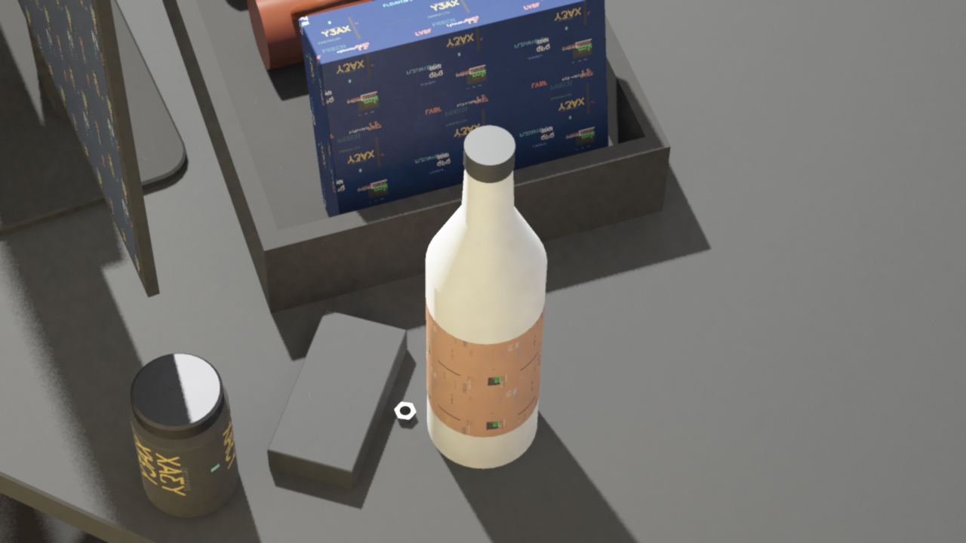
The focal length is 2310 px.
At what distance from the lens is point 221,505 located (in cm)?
154.9

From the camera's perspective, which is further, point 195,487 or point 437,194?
point 437,194

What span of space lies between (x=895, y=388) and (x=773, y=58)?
313 mm

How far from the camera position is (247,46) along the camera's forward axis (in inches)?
70.71

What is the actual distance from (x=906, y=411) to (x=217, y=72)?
55.0cm

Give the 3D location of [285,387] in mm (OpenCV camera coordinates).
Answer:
(-138, 81, 1613)

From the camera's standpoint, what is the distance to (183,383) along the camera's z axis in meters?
1.480

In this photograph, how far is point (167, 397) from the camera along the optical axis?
58.01 inches

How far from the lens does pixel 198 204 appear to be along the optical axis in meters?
1.707

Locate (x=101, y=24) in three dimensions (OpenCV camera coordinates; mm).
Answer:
(-211, -137, 1282)

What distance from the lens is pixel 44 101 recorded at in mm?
1751

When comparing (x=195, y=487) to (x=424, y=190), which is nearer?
(x=195, y=487)

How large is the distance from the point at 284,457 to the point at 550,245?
0.881 feet

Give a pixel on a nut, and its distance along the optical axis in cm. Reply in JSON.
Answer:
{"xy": [405, 408], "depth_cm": 160.1}

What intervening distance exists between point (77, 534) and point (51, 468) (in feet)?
2.722

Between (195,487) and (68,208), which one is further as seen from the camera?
(68,208)

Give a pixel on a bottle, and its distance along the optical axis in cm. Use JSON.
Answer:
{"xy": [484, 315], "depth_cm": 143.0}

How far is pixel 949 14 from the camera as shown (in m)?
1.830

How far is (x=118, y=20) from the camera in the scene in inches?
70.88
